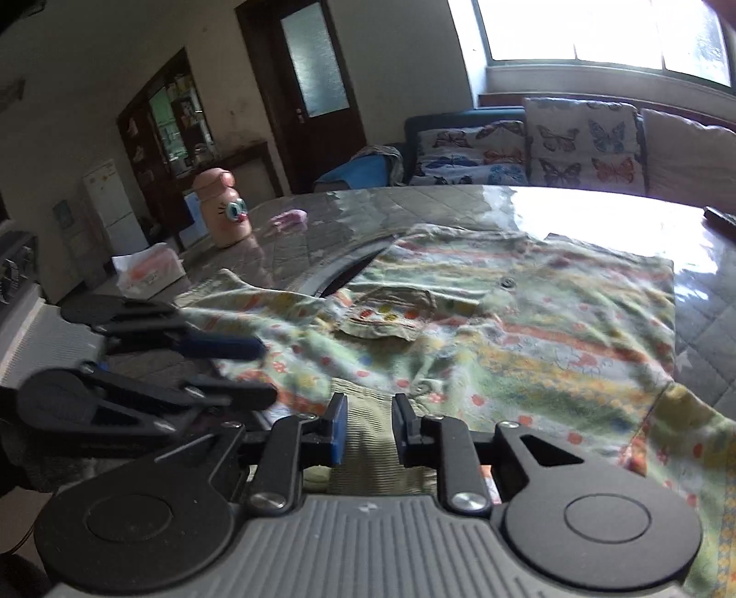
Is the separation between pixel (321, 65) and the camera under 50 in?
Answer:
Nope.
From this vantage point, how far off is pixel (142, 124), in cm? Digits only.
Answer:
333.7
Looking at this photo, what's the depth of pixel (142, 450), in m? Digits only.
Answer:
0.122
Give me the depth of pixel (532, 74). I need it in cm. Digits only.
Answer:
174.5
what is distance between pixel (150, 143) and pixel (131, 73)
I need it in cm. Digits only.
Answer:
109.4
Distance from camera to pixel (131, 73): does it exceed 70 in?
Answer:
Yep.
